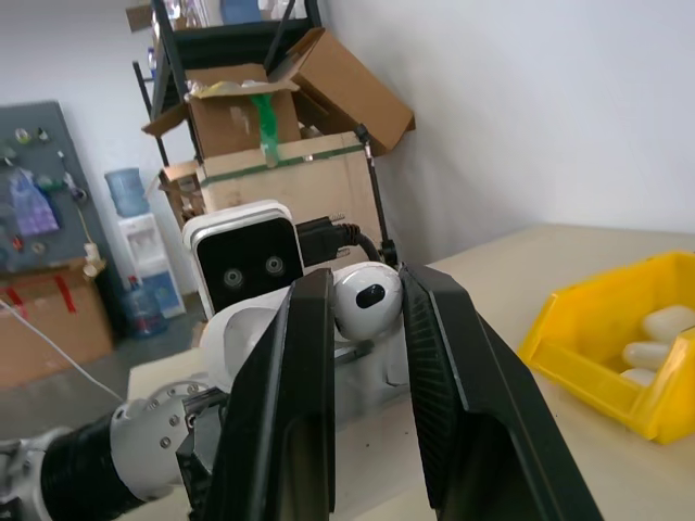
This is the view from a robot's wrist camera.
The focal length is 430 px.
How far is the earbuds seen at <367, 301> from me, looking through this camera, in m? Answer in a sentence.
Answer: I'd estimate 0.094 m.
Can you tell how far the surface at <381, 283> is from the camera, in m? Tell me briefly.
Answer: Depth: 0.095 m.
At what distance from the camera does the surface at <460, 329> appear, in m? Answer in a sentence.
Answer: Its depth is about 0.069 m.
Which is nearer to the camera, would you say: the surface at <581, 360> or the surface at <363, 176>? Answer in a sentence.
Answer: That would be the surface at <581, 360>.
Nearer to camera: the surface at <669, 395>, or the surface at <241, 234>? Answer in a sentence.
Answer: The surface at <241, 234> is nearer the lens.
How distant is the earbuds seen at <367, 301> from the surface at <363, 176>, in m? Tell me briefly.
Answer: 1.036 m
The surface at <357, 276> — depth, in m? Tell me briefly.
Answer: Roughly 0.095 m.
